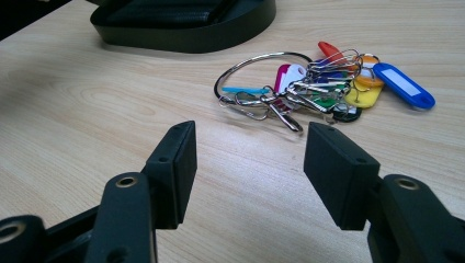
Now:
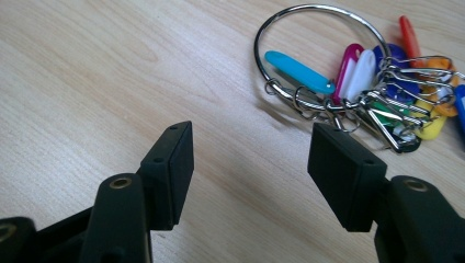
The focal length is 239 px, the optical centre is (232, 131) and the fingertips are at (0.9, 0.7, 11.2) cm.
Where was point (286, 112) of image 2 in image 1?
[245, 120]
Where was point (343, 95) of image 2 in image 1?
[277, 92]
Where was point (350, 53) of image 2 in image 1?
[282, 70]
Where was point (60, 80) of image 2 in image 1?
[95, 138]
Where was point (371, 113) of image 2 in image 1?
[299, 95]
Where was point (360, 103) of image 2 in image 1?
[287, 91]
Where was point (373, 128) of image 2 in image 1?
[311, 109]
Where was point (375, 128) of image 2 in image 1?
[313, 108]
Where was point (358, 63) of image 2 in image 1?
[287, 72]
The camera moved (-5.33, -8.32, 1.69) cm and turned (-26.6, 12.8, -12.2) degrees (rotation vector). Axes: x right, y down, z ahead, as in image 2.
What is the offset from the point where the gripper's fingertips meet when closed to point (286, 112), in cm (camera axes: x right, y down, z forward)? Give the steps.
Same point in image 1: (245, 120)
Lens distortion: small
With the camera's turn undone = (245, 120) rotated by (26.6, -12.8, 12.2) degrees = (204, -6)
Parallax in y = -6 - 112 = -118 px
Pixels from centre = -6 - 131 = -137 px
Depth = (focal length * move down - pixels from centre * move ahead) / parallax = (239 * (-8.32) - (-137) * 1.69) / (-118) = (-1988.48 - (-231.53)) / (-118) = -1756.95 / (-118) = 14.9 cm
Right of the camera = (x - centre x) * depth / focal length = (286 - 232) * 14.9 / 239 = 3.4 cm
Down from the camera = (y - centre y) * depth / focal length = (112 - 131) * 14.9 / 239 = -1.2 cm
Offset = (right, down, depth) - fingertips = (3.4, -1.2, 14.9) - (0.9, 0.7, 11.2) = (2.5, -1.9, 3.7) cm
Is that point where the fingertips would close? no
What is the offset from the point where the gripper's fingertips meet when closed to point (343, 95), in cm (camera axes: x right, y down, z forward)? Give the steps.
Same point in image 1: (277, 92)
Lens distortion: small
With the camera's turn undone = (277, 92) rotated by (26.6, -12.8, 12.2) degrees = (248, -31)
Parallax in y = -31 - 95 = -126 px
Pixels from centre = -31 - 131 = -162 px
Depth = (focal length * move down - pixels from centre * move ahead) / parallax = (239 * (-8.32) - (-162) * 1.69) / (-126) = (-1988.48 - (-273.78)) / (-126) = -1714.7 / (-126) = 13.6 cm
Right of the camera = (x - centre x) * depth / focal length = (343 - 232) * 13.6 / 239 = 6.3 cm
Down from the camera = (y - centre y) * depth / focal length = (95 - 131) * 13.6 / 239 = -2.0 cm
Offset = (right, down, depth) - fingertips = (6.3, -2.0, 13.6) - (0.9, 0.7, 11.2) = (5.4, -2.7, 2.4) cm
Is that point where the fingertips would close? no
